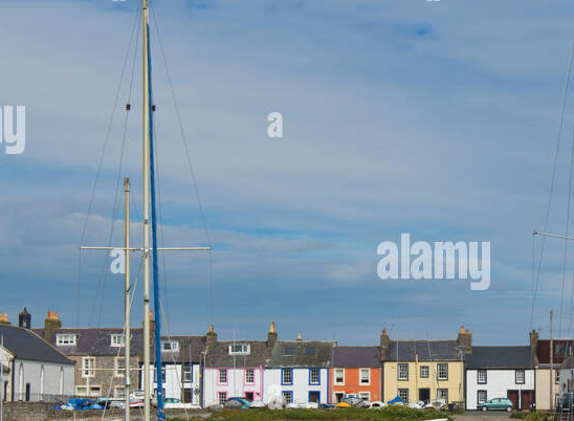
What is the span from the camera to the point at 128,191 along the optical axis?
33941mm

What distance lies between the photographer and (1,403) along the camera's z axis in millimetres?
67014

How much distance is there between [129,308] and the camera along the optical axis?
3030cm

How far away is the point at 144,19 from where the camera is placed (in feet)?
97.8

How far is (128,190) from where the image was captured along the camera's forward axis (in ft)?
111
